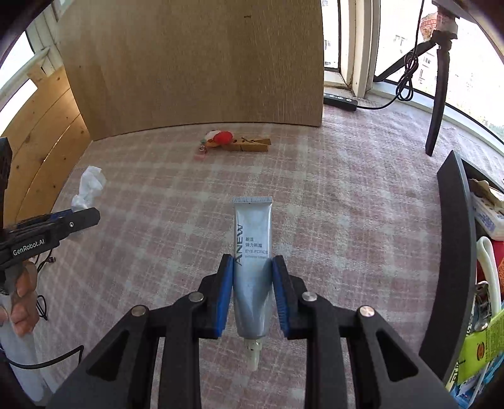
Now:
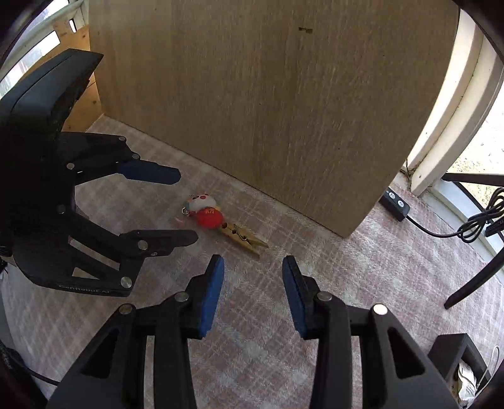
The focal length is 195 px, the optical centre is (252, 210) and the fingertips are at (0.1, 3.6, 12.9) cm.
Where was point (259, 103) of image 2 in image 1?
[233, 62]
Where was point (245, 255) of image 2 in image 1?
[257, 154]
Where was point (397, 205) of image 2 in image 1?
[346, 101]
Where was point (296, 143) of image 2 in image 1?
[262, 75]
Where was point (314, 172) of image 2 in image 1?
[279, 89]
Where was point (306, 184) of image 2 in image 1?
[278, 99]
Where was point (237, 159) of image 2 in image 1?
[228, 107]
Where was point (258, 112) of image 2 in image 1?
[234, 68]
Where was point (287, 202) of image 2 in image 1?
[271, 120]
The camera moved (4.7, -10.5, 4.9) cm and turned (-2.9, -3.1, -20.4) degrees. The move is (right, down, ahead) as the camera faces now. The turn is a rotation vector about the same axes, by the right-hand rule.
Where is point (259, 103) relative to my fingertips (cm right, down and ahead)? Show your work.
Match in image 1: (233, 62)
Lens distortion: too large to triangulate
Depth ~ 12.4 cm
Right of the camera ~ 0.5 cm
Down from the camera ~ -7.6 cm
Offset = (right, down, depth) - fingertips = (0.5, -7.6, 12.4) - (0.1, 3.6, 12.9) = (0.4, -11.2, -0.5) cm
Between the fingers? no
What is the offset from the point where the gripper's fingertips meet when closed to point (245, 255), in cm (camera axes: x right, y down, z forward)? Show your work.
Match in image 1: (257, 154)
Lens distortion: small
Corrected for the turn = (257, 154) rotated by (2.9, 3.1, 20.4) degrees = (289, 150)
Parallax in y = 150 - 255 = -105 px
Pixels from centre = 150 - 210 = -60 px
Depth = (focal length * move down - pixels from centre * move ahead) / parallax = (195 * (-10.5) - (-60) * 4.9) / (-105) = (-2047.5 - (-294)) / (-105) = -1753.5 / (-105) = 16.7 cm
Right of the camera = (x - centre x) * depth / focal length = (245 - 252) * 16.7 / 195 = -0.6 cm
Down from the camera = (y - centre y) * depth / focal length = (255 - 210) * 16.7 / 195 = 3.9 cm
Offset = (right, down, depth) - fingertips = (-0.6, 3.9, 16.7) - (0.1, 3.6, 12.9) = (-0.7, 0.3, 3.8) cm
Between the fingers? no
